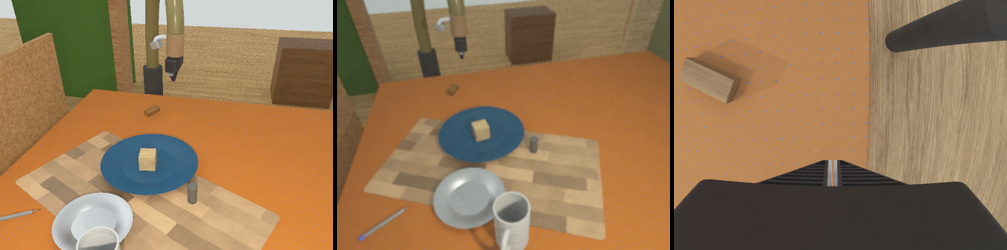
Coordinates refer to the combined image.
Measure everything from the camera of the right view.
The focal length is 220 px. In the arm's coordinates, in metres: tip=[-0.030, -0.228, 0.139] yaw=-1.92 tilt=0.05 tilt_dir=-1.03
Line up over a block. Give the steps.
Block: at (710, 79)
Going straight down, the gripper lands at: (829, 128)
Gap right in the picture: about -0.106 m
Gap up in the picture: about 0.049 m
Picture right, in the arm's axes = (cos(yaw), sin(yaw)) = (cos(-1.92), sin(-1.92)) = (-0.342, -0.940)
Picture up, in the arm's axes = (-sin(yaw), cos(yaw)) = (0.940, -0.342)
Move = gap right * picture right + gap up * picture up = -0.106 * (-0.342, -0.940) + 0.049 * (0.940, -0.342) = (0.082, 0.083) m
Goal = tip + move = (-0.030, -0.228) + (0.082, 0.083) = (0.052, -0.145) m
Length of the move = sqrt(0.082^2 + 0.083^2) = 0.117 m
Lined up before the move (within 0.02 m)? 0.117 >= 0.02, so no
